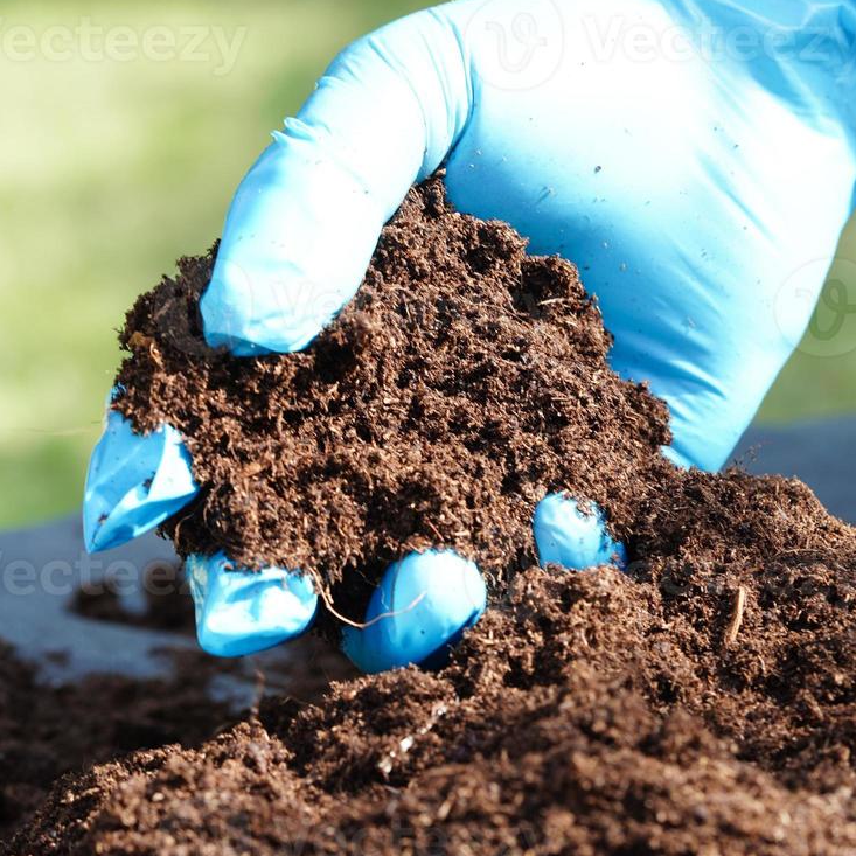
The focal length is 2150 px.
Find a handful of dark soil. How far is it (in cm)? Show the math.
Position in the image: (397, 411)
Edges: (115, 405), (645, 390)
Size in the image = √((645 − 115)² + (405 − 390)²) = 530 px
Actual size ≈ 9.1 cm
Depth = focal length × actual size / size in the image = 2150 × 9.1 / 530 = 36.9 cm
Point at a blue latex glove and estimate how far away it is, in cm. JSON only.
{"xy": [602, 169], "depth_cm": 41.3}
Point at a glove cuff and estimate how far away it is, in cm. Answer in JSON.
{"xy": [811, 20], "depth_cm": 44.8}
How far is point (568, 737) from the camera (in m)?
0.32
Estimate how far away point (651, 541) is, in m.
0.38
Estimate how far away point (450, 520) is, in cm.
36.5
